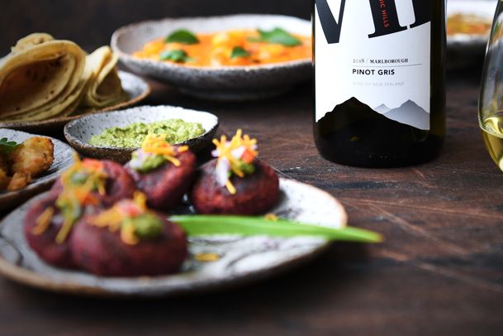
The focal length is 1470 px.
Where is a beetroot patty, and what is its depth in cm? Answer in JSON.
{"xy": [125, 255], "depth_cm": 66.9}
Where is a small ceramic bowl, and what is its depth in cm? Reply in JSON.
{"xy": [215, 76], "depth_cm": 101.3}
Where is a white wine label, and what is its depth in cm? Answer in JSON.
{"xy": [374, 38], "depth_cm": 83.5}
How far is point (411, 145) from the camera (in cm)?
86.2
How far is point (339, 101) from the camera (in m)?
0.849
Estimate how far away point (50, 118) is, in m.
0.945
